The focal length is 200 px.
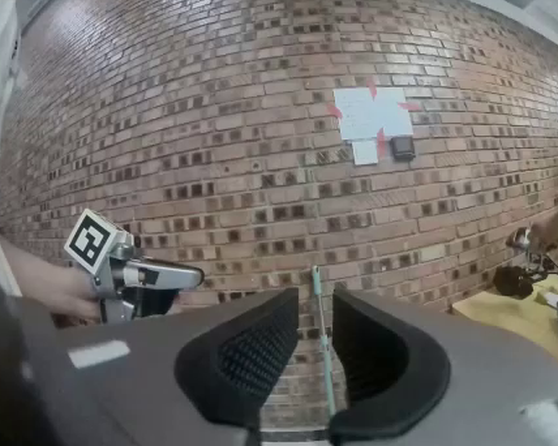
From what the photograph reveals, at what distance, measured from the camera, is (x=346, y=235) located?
2.238ft

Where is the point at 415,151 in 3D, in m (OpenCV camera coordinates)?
(0.519, -0.266, 0.609)

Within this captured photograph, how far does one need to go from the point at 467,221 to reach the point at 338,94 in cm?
75.7

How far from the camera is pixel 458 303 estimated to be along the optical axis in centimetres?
62.5

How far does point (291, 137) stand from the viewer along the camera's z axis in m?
0.678

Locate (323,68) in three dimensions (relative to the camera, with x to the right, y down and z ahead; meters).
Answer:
(0.161, -0.617, 0.630)

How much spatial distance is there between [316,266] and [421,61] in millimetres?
1009

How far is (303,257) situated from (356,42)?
0.936m

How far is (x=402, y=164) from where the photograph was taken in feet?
2.046

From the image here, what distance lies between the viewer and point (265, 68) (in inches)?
26.20

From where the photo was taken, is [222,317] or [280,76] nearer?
[222,317]

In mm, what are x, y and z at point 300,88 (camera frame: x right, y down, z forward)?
(68, -520, 653)

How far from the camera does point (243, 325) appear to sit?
75 millimetres

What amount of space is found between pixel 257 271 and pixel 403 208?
1.957ft

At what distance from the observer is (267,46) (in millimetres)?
653

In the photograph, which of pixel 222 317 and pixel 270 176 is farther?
pixel 270 176

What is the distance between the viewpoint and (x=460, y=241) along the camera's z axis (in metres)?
0.611

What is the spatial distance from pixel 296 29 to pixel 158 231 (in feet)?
3.470

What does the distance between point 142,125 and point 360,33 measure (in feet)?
3.528

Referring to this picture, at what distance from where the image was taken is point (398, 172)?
0.629 m

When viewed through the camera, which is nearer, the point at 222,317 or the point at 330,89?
the point at 222,317
